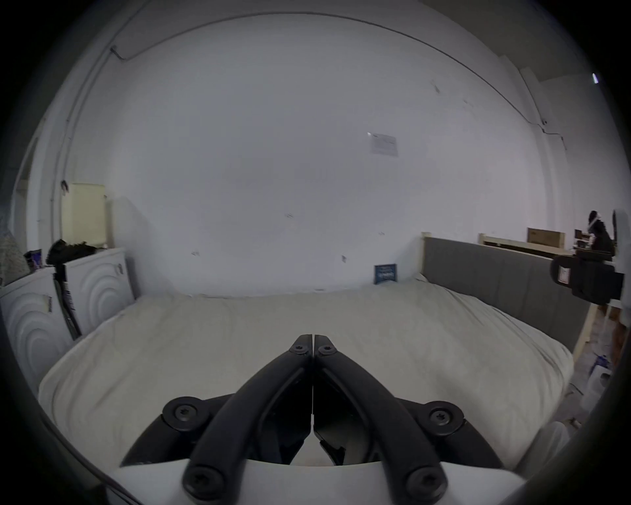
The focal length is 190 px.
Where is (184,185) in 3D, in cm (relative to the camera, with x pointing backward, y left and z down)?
(-83.2, 73.2, -37.8)

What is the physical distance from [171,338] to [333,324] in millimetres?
664

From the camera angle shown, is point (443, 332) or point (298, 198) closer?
point (443, 332)

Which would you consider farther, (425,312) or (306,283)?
(306,283)

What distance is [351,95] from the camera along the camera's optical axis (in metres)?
0.831

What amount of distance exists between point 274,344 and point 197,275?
0.679 metres

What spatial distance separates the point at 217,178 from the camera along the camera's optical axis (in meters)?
0.855

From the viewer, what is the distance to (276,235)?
0.956 meters

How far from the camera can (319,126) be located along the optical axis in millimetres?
860

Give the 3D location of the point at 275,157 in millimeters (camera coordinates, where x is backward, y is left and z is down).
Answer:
(-873, 208, -494)

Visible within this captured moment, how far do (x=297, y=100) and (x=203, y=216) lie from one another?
82.8cm

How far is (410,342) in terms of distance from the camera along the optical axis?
549 mm

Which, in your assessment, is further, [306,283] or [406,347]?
[306,283]

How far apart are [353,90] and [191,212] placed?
1177mm

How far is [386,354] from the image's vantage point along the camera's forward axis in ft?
1.681

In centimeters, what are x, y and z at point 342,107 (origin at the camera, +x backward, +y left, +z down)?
(-84.5, -15.0, -83.2)

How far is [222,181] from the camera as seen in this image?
864mm

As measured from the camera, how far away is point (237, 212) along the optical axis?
2.979ft

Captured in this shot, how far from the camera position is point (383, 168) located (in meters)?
0.939

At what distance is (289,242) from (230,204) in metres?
0.374

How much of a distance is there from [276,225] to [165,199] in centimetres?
68.2
